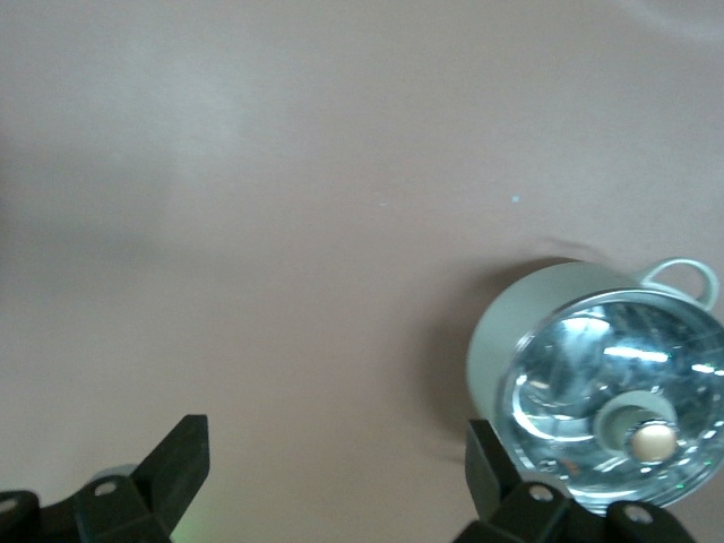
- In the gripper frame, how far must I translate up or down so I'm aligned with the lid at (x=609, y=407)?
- You'd move 75mm down.
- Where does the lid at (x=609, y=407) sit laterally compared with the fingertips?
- 228mm right or so.
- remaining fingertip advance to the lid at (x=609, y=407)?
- 220mm or so.
